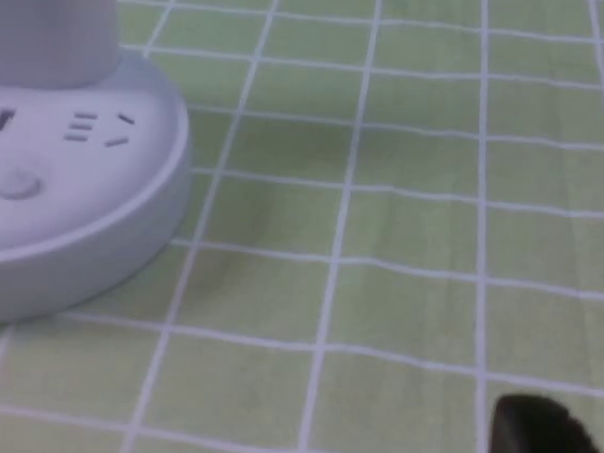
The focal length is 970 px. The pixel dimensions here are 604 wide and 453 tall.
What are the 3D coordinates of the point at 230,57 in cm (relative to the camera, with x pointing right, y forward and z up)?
(-3.1, 41.7, 7.3)

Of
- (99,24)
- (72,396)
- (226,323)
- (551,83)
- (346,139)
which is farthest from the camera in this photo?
(551,83)

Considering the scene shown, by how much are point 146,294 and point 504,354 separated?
11.2cm

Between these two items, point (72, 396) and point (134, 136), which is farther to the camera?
point (134, 136)

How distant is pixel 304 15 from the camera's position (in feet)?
1.456

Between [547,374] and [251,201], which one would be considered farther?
[251,201]

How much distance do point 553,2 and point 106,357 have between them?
27.9 cm

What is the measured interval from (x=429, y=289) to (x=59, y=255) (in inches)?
4.61

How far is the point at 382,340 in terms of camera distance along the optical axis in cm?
30.0

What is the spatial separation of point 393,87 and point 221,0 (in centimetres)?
10.2

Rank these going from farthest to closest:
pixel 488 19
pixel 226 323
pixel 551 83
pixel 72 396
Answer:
1. pixel 488 19
2. pixel 551 83
3. pixel 226 323
4. pixel 72 396

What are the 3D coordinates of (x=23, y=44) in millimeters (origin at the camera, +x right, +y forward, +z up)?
(-96, 332, 63)

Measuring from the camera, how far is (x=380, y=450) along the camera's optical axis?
270 millimetres

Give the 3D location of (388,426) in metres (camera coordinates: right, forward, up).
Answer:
(0.024, 0.276, -0.056)

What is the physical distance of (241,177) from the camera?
357 millimetres

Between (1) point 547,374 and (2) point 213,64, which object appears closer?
(1) point 547,374

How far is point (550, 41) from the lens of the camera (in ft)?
1.413

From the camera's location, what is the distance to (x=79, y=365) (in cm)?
28.9

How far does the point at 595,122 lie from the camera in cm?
38.7

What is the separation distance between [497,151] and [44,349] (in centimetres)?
18.3

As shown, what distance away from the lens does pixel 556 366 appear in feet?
0.965

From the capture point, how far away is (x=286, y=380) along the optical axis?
28.7 centimetres

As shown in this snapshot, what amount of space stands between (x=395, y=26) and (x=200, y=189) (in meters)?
0.141
